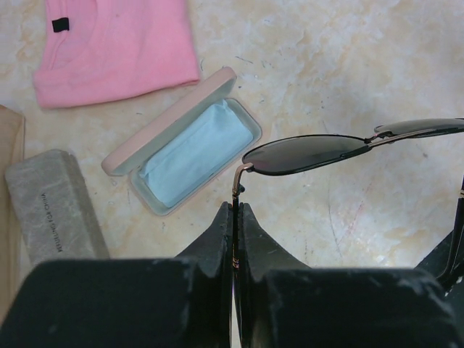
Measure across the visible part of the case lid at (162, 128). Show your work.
True size: about 15.8 cm
Edges: (106, 173), (234, 72)
Size in pixels = sqrt((234 - 106)^2 + (173 - 72)^2) = 163 px
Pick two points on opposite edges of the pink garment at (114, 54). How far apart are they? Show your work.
True size: about 19.4 cm
Edges: (43, 54), (195, 54)
Size in pixels = 195 - 43 = 152 px
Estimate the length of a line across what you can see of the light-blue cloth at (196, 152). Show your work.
True size: about 13.5 cm
Edges: (151, 191), (237, 118)
Size in pixels = sqrt((237 - 151)^2 + (191 - 118)^2) = 113 px
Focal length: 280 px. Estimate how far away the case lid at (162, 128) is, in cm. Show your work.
Depth = focal length * true size / size in pixels = 280 * 15.8 / 163 = 27.1 cm
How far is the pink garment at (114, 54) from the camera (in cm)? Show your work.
Depth = focal length * true size / size in pixels = 280 * 19.4 / 152 = 35.7 cm
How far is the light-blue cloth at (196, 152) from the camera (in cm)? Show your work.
Depth = focal length * true size / size in pixels = 280 * 13.5 / 113 = 33.5 cm
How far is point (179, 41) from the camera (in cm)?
34.9
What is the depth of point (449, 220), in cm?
33.9
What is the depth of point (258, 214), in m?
0.338
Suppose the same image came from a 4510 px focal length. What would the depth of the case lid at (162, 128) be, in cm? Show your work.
Depth = focal length * true size / size in pixels = 4510 * 15.8 / 163 = 437.2 cm
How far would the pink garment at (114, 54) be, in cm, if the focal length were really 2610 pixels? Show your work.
Depth = focal length * true size / size in pixels = 2610 * 19.4 / 152 = 333.1 cm
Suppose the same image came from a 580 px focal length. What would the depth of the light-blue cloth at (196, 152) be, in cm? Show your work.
Depth = focal length * true size / size in pixels = 580 * 13.5 / 113 = 69.3 cm
